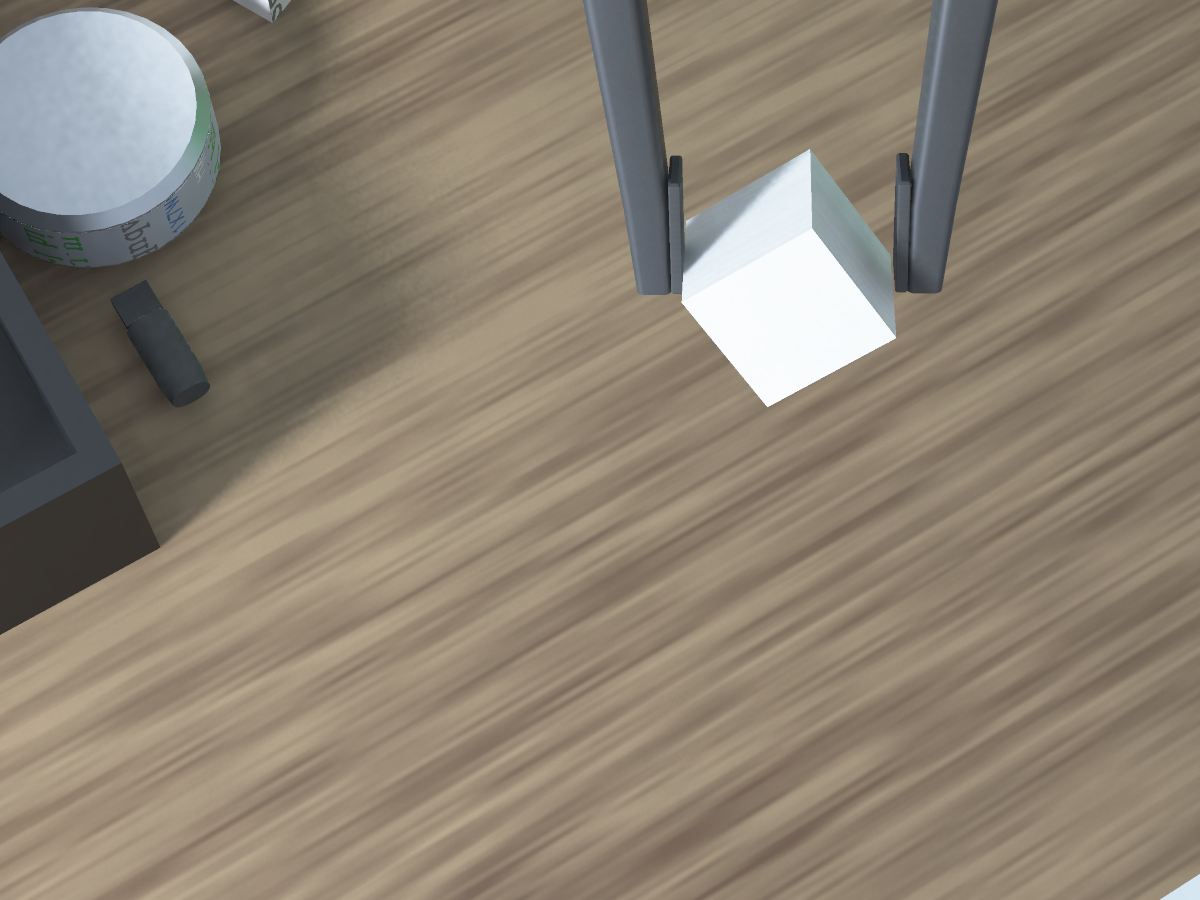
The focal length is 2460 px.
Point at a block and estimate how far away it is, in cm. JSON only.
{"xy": [788, 279], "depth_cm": 45.5}
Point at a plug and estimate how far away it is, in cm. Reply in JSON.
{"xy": [161, 345], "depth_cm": 80.6}
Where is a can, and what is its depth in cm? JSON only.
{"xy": [101, 137], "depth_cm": 81.0}
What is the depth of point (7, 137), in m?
0.809
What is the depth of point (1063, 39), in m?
0.869
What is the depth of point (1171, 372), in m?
0.822
